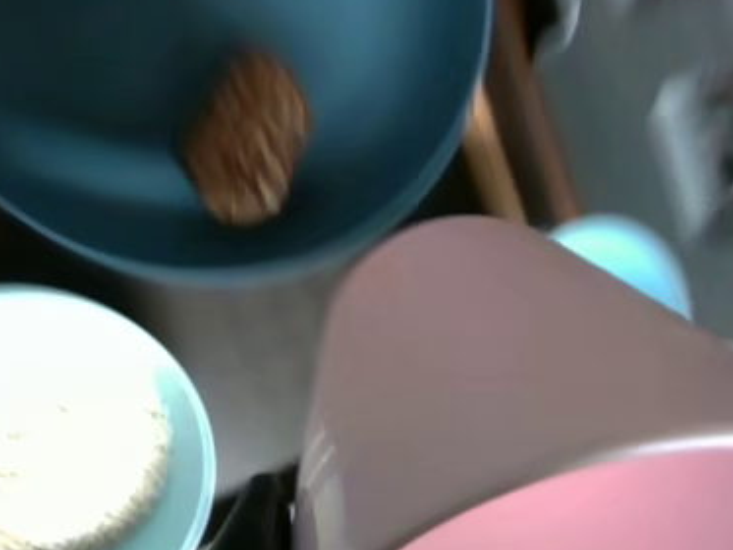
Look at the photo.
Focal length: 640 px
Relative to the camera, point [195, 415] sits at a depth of 209 millimeters.
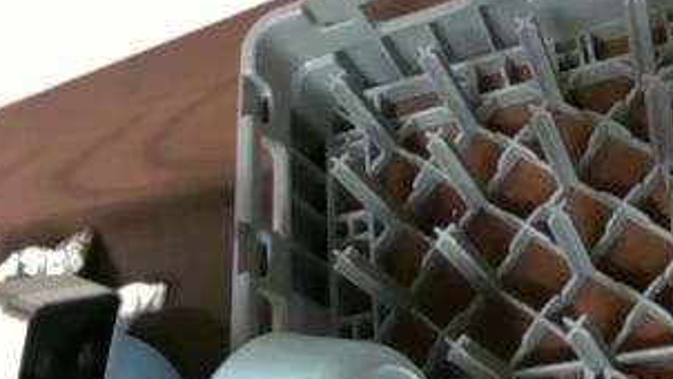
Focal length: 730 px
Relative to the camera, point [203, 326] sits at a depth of 488 millimeters.
